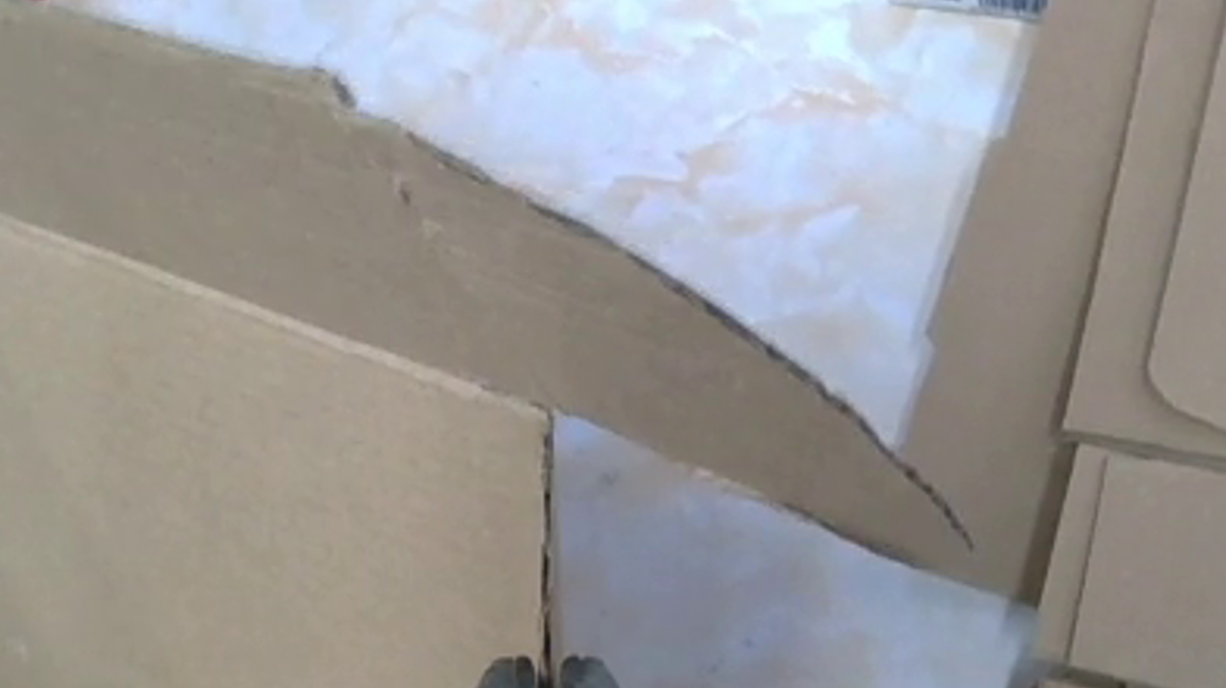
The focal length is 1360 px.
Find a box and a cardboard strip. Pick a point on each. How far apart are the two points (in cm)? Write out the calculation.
Box: at (20, 361), depth ≈ 22.0 cm
Cardboard strip: at (980, 445), depth ≈ 36.1 cm
Gap in the image plane ≈ 19.7 cm
Depth gap = 36.1 − 22.0 = 14.1 cm
Distance = √(gap in the image plane² + depth gap²) = √(19.7² + 14.1²) = 24.2 cm
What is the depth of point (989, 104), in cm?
41.2
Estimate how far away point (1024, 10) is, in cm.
41.2
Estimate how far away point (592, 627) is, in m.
0.39
